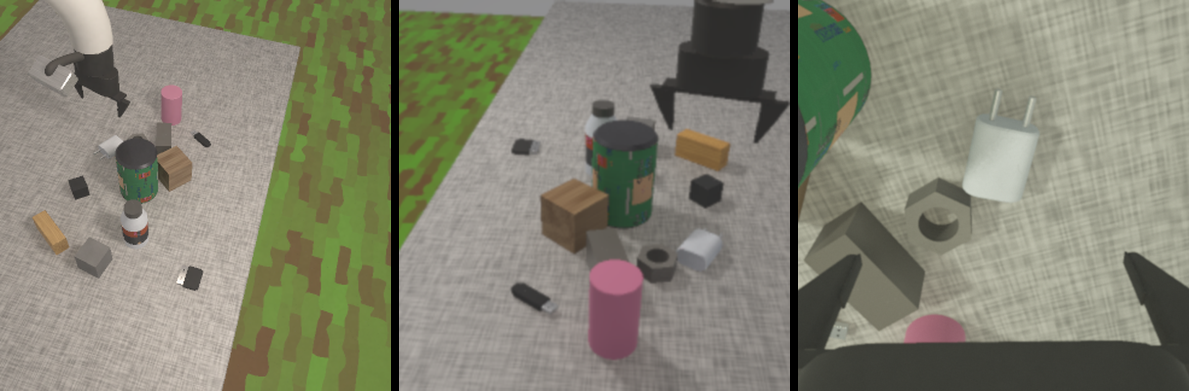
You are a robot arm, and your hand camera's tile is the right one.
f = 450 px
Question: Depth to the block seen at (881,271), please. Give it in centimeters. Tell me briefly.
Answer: The depth of the block seen at (881,271) is 26.2 cm.

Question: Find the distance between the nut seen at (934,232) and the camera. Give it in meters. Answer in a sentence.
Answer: In camera coordinates, the nut seen at (934,232) has a depth of 0.284 m.

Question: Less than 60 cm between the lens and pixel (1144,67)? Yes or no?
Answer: yes

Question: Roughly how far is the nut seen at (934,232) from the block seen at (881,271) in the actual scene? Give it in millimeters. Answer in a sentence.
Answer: The nut seen at (934,232) and the block seen at (881,271) sit about 41 mm from each other.

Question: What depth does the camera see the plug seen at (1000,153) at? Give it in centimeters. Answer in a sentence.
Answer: From the viewpoint of this photo, the plug seen at (1000,153) is 24.7 cm away.

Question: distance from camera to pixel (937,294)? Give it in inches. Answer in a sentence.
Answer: In this image, the depth of pixel (937,294) is roughly 12.6 in.

